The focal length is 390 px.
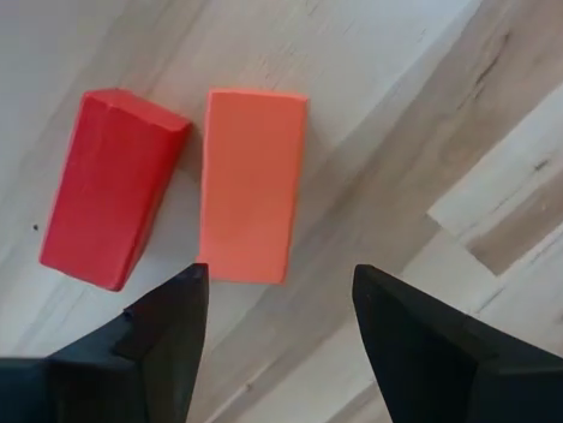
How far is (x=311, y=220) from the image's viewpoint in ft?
0.481

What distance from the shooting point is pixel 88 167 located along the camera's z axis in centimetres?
11.0

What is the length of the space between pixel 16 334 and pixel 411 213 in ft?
0.552

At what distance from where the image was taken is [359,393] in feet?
0.573

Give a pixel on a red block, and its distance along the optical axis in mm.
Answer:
[114, 189], 111 mm

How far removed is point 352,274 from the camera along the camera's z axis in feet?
0.509

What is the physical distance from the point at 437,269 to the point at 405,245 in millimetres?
17

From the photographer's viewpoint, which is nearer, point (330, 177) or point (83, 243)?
point (83, 243)

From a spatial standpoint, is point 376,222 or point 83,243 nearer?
point 83,243

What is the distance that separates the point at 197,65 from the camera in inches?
5.01

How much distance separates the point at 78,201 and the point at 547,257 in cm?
17.2

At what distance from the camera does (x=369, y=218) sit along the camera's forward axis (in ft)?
0.485

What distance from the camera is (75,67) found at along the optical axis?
0.411ft

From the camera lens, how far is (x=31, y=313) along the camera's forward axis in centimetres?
15.2

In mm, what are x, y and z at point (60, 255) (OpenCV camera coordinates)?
(-70, 14, 118)

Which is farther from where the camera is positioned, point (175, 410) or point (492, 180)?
point (492, 180)

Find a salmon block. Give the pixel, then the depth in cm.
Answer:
[251,185], 11.6 cm

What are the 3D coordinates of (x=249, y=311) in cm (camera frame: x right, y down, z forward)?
(-1.3, 4.1, 15.8)
